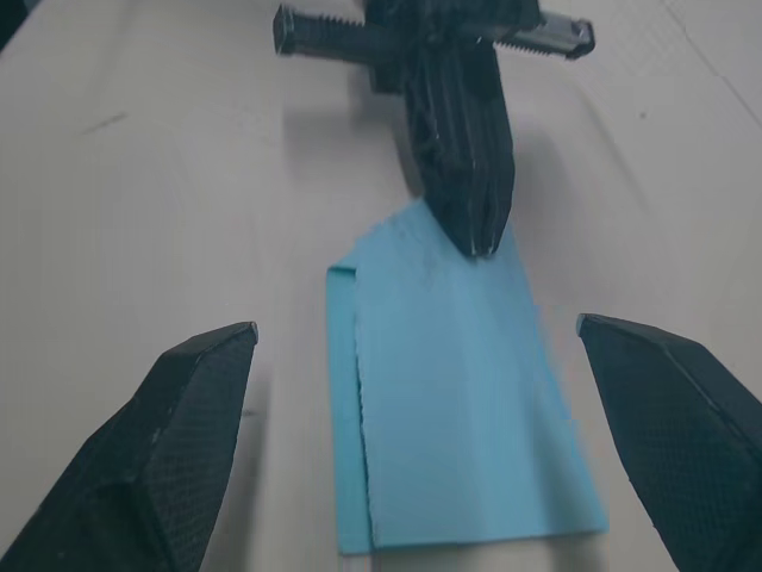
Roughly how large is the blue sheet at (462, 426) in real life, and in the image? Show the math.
Real size: about 9.1 cm
Opposite edges: (446, 238), (473, 541)
Size in the image = sqrt((473 - 446)^2 + (541 - 238)^2) = 304 px
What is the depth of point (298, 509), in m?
0.11
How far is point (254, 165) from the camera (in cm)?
17.1
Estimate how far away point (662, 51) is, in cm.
29.3
